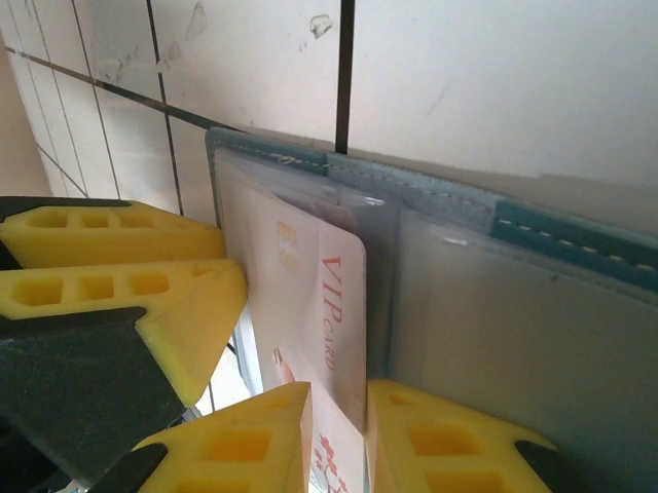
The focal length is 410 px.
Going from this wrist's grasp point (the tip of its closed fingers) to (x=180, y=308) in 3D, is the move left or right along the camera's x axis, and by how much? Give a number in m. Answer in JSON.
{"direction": "left", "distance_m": 0.039}

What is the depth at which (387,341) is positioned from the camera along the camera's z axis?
0.088 m

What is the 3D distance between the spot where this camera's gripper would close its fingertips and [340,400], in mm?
3

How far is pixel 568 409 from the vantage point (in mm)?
64

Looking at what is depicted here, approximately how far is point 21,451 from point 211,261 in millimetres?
68

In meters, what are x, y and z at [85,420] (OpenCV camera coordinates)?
(-0.058, 0.040, 0.095)

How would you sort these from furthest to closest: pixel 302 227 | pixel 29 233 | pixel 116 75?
pixel 116 75
pixel 29 233
pixel 302 227

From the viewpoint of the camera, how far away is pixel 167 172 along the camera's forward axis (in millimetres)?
178

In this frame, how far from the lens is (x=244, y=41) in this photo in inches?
4.15

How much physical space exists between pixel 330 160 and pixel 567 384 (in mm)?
62

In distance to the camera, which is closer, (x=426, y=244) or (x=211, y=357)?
(x=426, y=244)

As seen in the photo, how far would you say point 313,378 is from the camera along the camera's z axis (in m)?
0.104

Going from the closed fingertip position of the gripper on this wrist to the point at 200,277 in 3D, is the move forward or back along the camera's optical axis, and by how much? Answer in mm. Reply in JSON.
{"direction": "forward", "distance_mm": 19}

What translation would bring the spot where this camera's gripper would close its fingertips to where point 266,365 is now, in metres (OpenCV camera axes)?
(-0.022, 0.002, 0.036)

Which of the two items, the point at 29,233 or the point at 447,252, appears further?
the point at 29,233

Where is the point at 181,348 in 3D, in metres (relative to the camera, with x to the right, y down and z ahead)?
(-0.037, 0.025, 0.102)

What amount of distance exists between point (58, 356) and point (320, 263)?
5.9 cm

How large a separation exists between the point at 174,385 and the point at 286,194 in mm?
57

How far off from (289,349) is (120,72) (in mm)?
154

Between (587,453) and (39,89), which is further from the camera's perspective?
(39,89)

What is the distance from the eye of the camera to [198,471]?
0.057 meters

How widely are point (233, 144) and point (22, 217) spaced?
0.216ft

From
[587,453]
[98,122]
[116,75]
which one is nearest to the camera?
[587,453]

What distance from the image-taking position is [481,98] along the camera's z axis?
0.063m

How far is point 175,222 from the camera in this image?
13.5 centimetres

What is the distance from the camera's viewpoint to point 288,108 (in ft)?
0.328

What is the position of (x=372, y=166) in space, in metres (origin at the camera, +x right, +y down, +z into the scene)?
(0.009, -0.017, 0.082)
